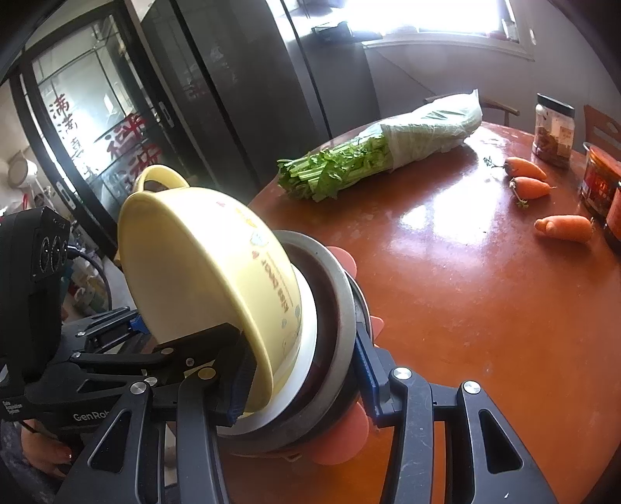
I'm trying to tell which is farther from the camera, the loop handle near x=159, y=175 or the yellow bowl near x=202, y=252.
loop handle
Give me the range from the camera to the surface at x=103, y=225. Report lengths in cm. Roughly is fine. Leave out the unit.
102
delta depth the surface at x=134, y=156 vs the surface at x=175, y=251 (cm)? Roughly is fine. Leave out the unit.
93
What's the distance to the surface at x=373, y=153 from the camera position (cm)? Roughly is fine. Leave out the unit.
29
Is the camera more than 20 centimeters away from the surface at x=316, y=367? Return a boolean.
False
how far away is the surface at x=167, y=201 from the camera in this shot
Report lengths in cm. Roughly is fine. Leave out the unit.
7
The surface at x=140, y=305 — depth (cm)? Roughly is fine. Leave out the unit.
12
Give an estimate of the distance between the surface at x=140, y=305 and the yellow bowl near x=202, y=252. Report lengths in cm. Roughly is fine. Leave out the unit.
10
